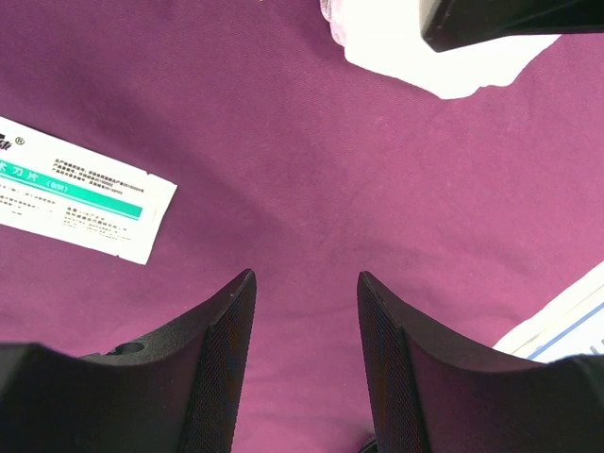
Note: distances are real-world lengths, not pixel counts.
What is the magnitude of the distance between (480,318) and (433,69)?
0.19 metres

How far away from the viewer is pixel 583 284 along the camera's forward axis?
0.28 m

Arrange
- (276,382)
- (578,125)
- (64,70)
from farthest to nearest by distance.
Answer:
(276,382) > (578,125) > (64,70)

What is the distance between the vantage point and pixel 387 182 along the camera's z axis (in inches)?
7.93

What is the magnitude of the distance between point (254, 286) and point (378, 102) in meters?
0.11

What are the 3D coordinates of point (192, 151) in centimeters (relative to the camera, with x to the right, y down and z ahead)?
(-5.4, -3.6, 17.1)

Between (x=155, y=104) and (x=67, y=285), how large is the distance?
0.11 m

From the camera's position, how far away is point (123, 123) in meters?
0.16

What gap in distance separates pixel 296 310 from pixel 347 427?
14.2cm

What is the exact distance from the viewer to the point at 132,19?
14.2 cm

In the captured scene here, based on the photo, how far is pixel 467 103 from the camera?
18.9cm

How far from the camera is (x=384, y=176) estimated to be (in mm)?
199

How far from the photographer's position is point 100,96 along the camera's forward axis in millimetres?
152

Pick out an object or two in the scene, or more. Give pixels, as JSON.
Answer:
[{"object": "green band", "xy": [75, 193]}]

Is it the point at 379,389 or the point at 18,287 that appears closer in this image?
the point at 379,389

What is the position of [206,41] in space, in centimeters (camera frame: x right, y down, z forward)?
(-4.2, -7.7, 15.1)

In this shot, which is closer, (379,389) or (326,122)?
(379,389)

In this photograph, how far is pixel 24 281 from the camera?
182mm
